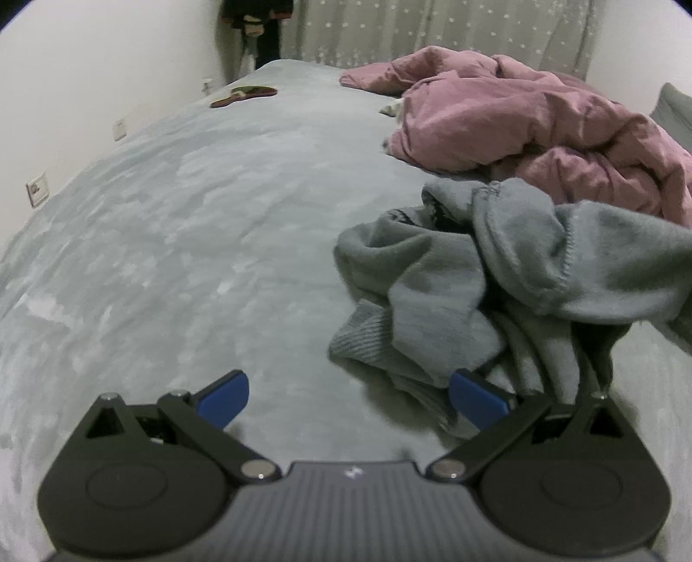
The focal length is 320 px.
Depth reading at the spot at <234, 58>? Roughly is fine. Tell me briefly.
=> The spot at <234, 58> sits 1825 millimeters from the camera.
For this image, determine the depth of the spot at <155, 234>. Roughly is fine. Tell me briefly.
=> The spot at <155, 234> is at a depth of 276 millimeters.
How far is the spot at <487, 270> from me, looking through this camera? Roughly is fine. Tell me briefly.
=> Looking through the camera, the spot at <487, 270> is about 178 millimeters away.
